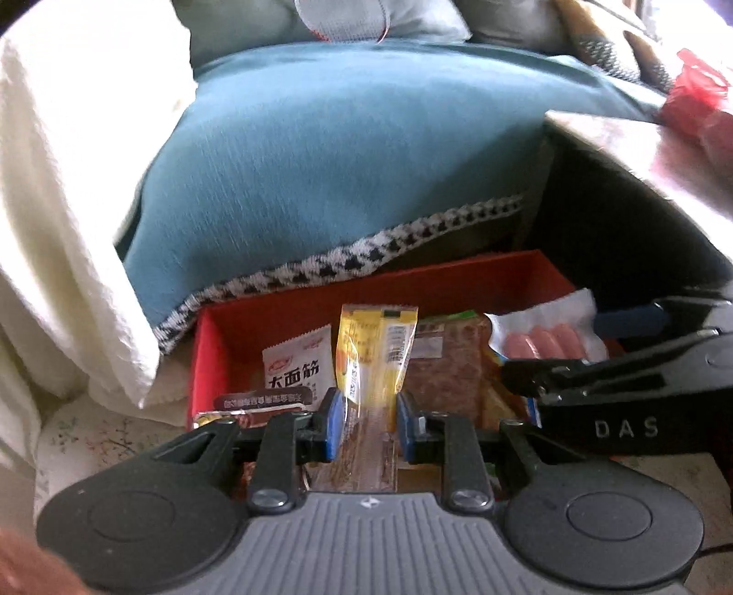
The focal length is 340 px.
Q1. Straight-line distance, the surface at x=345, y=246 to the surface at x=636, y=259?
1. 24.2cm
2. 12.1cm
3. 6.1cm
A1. 1

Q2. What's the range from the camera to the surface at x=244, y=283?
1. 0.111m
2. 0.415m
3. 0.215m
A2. 3

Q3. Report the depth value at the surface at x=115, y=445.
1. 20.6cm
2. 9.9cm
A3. 1

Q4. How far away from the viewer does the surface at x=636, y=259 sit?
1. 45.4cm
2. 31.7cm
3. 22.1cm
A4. 3

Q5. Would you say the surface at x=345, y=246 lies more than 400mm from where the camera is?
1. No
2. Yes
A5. 1

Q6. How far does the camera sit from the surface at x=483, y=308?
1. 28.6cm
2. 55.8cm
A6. 1

